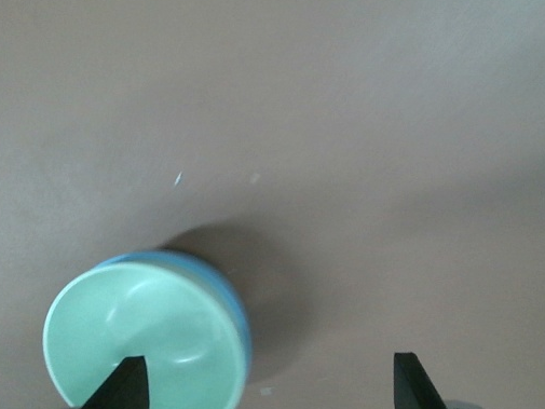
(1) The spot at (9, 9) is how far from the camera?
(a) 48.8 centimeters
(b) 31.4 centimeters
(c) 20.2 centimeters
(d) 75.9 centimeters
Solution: (b) 31.4 centimeters
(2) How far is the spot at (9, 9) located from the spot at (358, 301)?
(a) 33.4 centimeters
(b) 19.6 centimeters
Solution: (a) 33.4 centimeters
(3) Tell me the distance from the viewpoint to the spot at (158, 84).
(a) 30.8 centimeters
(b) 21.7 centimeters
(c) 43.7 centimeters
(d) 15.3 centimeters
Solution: (a) 30.8 centimeters
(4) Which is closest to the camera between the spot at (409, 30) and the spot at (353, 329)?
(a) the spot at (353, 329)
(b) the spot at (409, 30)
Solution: (b) the spot at (409, 30)
